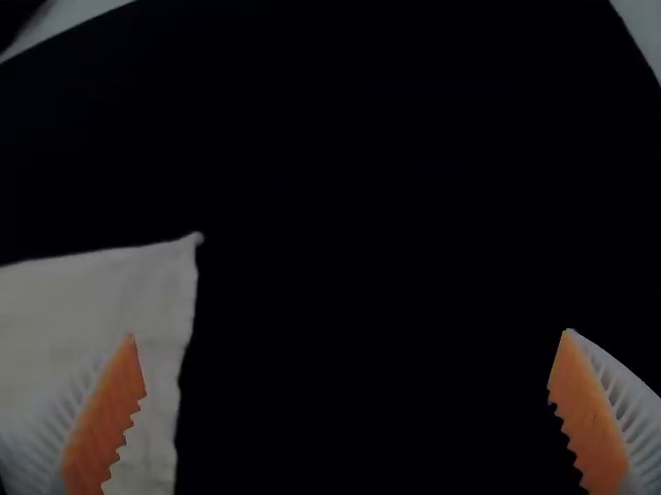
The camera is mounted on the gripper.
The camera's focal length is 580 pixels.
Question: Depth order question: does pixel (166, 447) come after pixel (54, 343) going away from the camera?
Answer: No.

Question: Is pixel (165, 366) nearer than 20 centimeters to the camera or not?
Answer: No.

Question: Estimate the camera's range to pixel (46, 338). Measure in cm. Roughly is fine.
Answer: About 38 centimeters.

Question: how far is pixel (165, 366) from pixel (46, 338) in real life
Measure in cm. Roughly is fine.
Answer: About 12 centimeters.

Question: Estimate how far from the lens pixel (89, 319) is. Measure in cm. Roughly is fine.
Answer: About 38 centimeters.

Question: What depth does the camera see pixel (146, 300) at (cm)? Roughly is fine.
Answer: About 37 centimeters.

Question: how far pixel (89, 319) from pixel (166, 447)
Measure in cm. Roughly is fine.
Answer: About 13 centimeters.

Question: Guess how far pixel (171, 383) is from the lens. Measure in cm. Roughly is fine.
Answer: About 33 centimeters.

